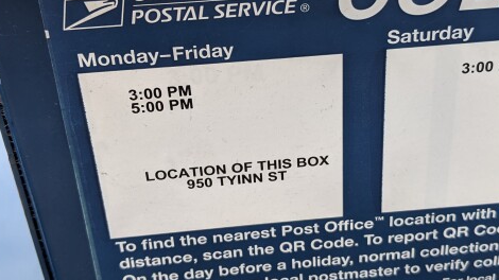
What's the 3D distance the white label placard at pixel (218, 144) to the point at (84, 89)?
2.0 inches.
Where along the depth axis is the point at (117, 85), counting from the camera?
13.1 inches.
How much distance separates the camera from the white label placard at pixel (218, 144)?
13.7 inches.
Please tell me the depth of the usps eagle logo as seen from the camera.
12.6 inches.
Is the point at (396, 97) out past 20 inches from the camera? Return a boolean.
False
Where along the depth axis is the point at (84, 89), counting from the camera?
13.1 inches.
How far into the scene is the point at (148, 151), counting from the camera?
13.7 inches.
